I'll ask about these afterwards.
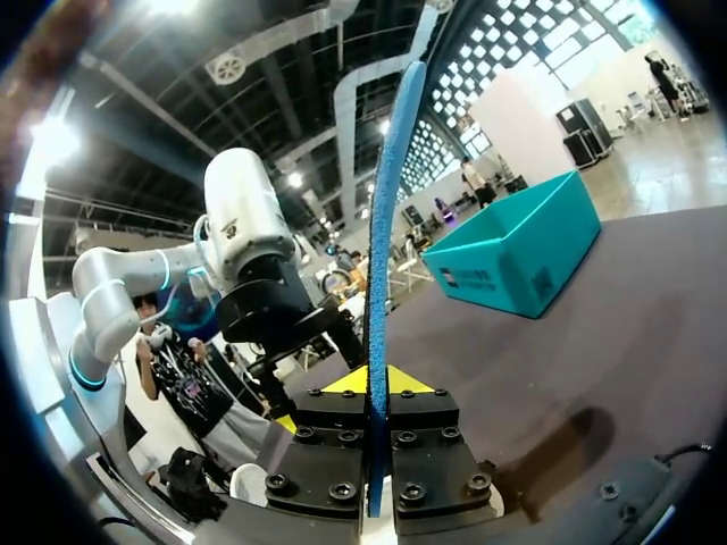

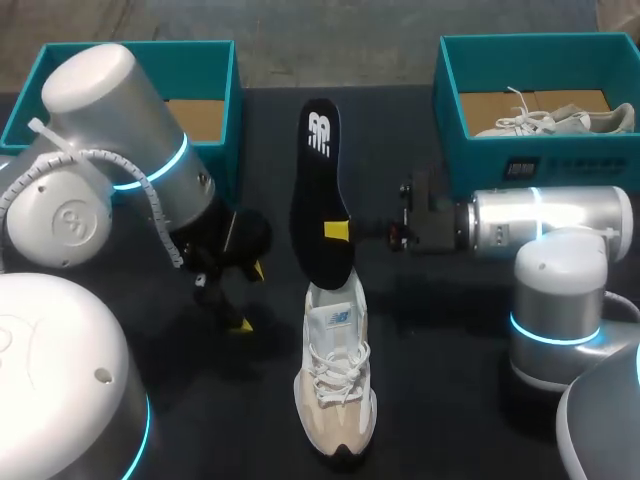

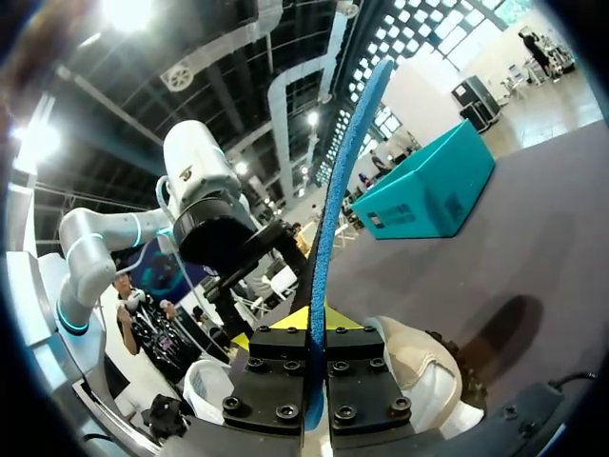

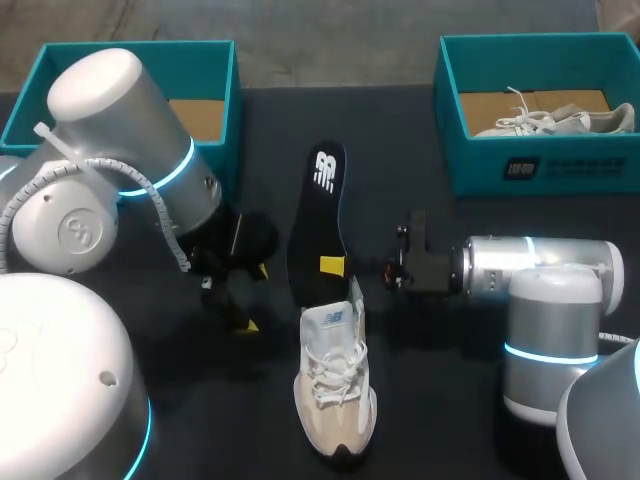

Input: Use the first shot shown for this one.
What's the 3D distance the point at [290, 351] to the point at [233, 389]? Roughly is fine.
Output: It's about 3.0 m.
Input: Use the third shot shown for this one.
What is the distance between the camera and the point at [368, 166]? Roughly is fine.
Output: Roughly 6.9 m.
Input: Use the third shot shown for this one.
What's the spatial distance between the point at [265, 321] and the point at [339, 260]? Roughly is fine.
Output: Around 0.4 m.
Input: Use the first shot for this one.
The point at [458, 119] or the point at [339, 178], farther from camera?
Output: The point at [339, 178] is the more distant one.
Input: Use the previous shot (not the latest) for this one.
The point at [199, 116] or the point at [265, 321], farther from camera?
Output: My answer is the point at [199, 116].
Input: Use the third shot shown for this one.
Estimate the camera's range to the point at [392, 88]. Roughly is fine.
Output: Looks like 4.5 m.
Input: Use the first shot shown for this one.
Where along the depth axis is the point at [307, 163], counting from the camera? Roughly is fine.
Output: The depth is 6.5 m.
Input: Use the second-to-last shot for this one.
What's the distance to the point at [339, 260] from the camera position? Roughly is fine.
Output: About 0.8 m from the camera.
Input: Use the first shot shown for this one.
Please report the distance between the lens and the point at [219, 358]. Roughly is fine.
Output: Roughly 2.4 m from the viewpoint.
